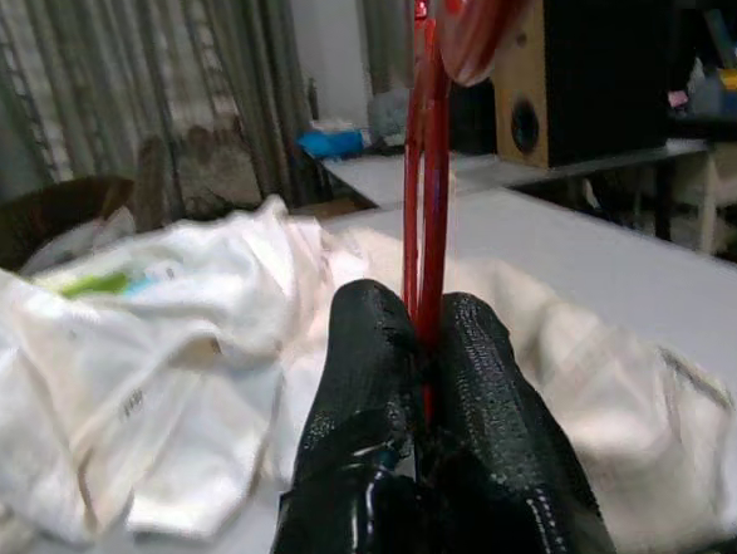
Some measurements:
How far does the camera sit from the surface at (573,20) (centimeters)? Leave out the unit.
87.4
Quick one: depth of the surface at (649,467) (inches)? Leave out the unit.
7.7
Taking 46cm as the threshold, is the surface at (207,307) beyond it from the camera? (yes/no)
No.
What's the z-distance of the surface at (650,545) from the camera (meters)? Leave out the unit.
0.198
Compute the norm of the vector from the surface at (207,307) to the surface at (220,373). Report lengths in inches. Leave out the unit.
1.6
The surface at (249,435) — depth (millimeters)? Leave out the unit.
287
